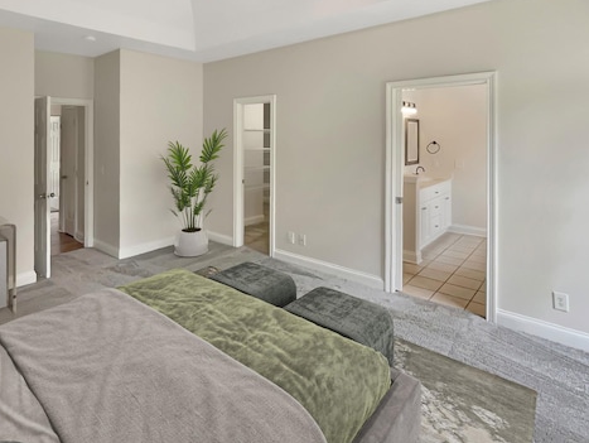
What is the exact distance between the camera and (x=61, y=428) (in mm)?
1112

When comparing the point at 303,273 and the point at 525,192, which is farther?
the point at 303,273

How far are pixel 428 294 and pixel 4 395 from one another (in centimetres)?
343

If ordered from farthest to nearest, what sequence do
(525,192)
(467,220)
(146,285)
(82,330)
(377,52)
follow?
(467,220) > (377,52) > (525,192) > (146,285) > (82,330)

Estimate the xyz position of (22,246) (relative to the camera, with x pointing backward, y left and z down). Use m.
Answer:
(-3.61, 2.88, 0.27)

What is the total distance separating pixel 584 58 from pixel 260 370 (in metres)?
3.04

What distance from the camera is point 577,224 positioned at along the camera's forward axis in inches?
112

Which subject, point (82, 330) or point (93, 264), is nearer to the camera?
point (82, 330)

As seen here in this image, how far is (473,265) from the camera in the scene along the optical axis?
15.3 ft

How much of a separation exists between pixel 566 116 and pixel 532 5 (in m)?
0.88

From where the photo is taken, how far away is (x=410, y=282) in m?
4.08

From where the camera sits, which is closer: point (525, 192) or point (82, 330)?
point (82, 330)

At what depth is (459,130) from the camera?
604 centimetres

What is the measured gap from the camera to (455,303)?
3.57 m

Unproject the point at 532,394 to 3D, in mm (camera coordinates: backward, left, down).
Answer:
(-2371, -1407, 1026)

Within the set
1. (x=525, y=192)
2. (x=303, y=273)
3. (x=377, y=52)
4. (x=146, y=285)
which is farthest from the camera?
(x=303, y=273)

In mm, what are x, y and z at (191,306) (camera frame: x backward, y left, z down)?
(-1946, 567, 454)

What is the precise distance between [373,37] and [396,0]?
65 centimetres

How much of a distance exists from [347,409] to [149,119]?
171 inches

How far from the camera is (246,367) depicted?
56.6 inches

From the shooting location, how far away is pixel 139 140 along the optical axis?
4535mm

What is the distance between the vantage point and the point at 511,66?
2.96 meters

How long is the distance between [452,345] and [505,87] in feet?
6.70
